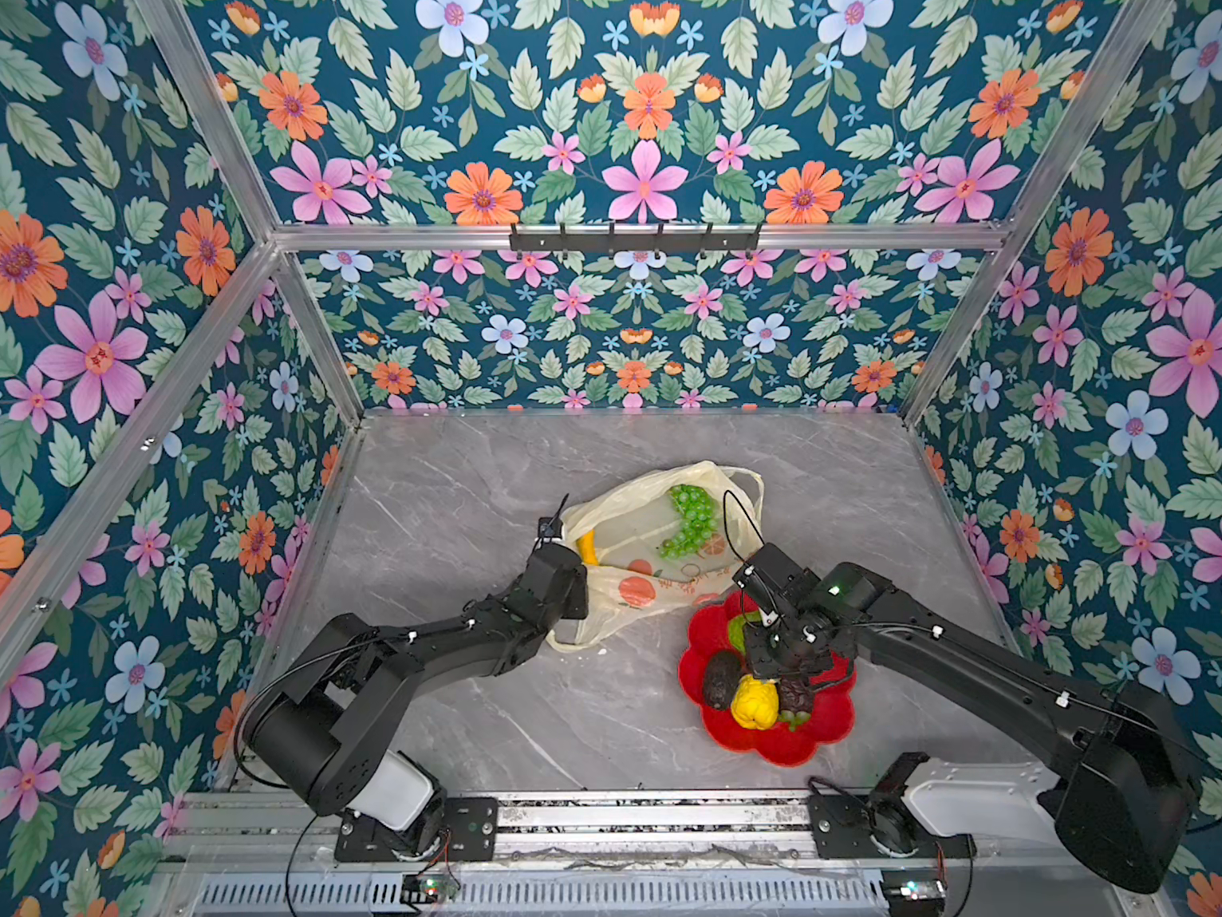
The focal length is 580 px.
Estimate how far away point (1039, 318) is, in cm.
91.4
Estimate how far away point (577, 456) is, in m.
1.156
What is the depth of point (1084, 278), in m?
0.832
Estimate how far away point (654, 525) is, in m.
1.057
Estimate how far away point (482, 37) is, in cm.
74.4
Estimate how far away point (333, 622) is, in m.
0.491
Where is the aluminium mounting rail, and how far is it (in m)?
(584, 837), 0.757 m
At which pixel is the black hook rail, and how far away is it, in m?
(609, 243), 0.937 m
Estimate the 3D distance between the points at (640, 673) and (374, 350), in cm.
78.6
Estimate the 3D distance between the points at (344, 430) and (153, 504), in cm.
53.1
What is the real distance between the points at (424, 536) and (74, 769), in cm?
52.3
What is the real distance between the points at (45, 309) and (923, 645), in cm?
90.9
